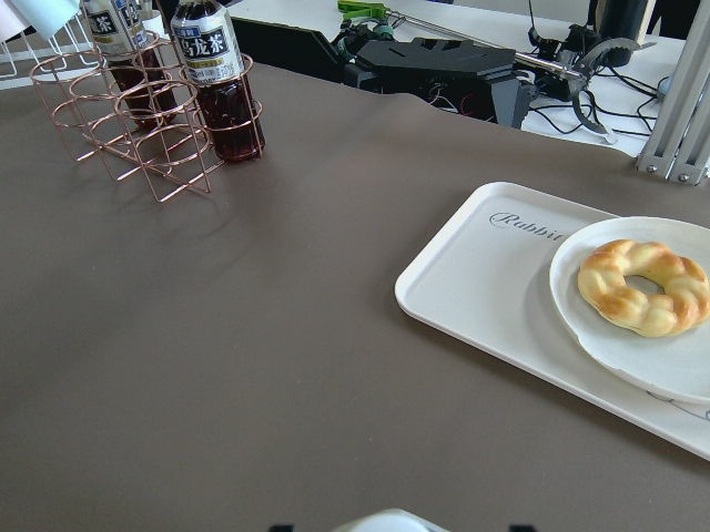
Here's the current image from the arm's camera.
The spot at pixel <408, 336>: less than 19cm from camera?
no

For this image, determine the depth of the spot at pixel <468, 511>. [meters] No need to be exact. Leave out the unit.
0.34

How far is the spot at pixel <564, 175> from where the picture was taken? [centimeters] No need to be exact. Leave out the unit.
59

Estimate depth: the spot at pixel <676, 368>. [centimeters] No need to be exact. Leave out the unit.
40

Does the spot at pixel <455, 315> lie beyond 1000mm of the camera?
no

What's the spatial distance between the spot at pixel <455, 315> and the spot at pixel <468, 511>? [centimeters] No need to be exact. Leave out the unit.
17

